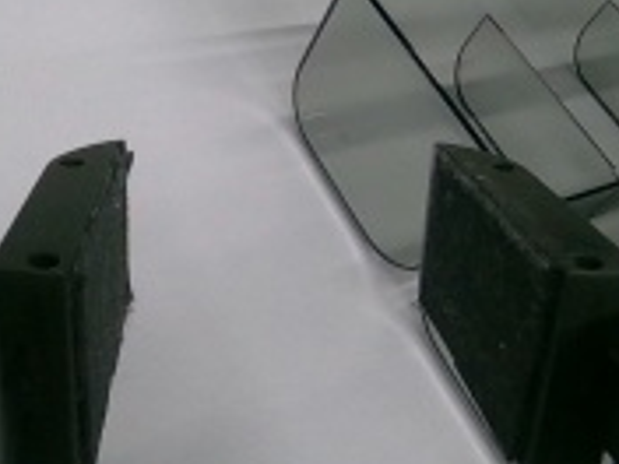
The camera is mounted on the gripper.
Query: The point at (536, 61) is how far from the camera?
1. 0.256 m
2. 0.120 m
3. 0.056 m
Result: 1
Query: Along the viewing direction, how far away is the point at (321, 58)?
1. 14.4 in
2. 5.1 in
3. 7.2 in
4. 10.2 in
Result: 3
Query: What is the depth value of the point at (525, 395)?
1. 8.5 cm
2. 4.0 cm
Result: 1
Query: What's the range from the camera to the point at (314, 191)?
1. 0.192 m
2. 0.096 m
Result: 1
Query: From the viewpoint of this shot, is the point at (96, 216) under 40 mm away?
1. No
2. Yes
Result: 1
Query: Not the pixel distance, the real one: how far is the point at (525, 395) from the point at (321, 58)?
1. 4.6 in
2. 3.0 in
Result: 1
